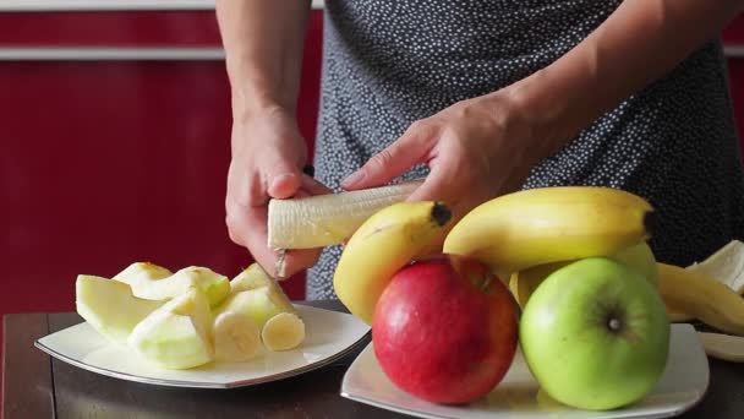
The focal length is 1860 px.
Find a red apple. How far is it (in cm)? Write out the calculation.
Pixel: (446, 330)
Edge pixels: (432, 259), (458, 403)
Size in pixels = sqrt((458 - 432)**2 + (403 - 259)**2) = 146 px
True size ~ 7.9 cm
Distance = focal length * true size / size in pixels = 1860 * 7.9 / 146 = 100.6 cm
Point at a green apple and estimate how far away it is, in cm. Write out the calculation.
Pixel: (595, 335)
Edge pixels: (564, 267), (628, 403)
Size in pixels = sqrt((628 - 564)**2 + (403 - 267)**2) = 150 px
True size ~ 8.0 cm
Distance = focal length * true size / size in pixels = 1860 * 8.0 / 150 = 99.2 cm
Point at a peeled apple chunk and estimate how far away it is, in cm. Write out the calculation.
Pixel: (182, 284)
Edge pixels: (132, 287), (229, 283)
Size in pixels = sqrt((229 - 132)**2 + (287 - 283)**2) = 97 px
True size ~ 6.1 cm
Distance = focal length * true size / size in pixels = 1860 * 6.1 / 97 = 117.0 cm
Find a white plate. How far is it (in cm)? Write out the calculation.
Pixel: (212, 375)
Edge pixels: (36, 346), (364, 336)
Size in pixels = sqrt((364 - 36)**2 + (346 - 336)**2) = 328 px
True size ~ 19.9 cm
Distance = focal length * true size / size in pixels = 1860 * 19.9 / 328 = 112.8 cm
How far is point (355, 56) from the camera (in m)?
1.529
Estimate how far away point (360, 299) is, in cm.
107.7
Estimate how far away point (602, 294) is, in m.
0.982
